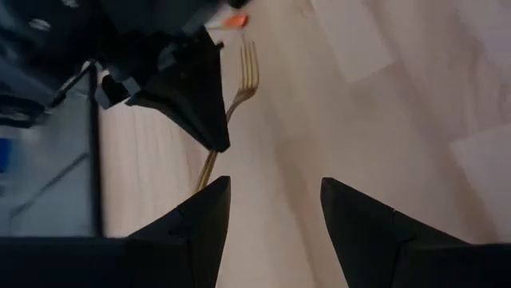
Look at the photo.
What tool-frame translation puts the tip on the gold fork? left by 2.0 cm, up by 1.9 cm, forward by 22.0 cm
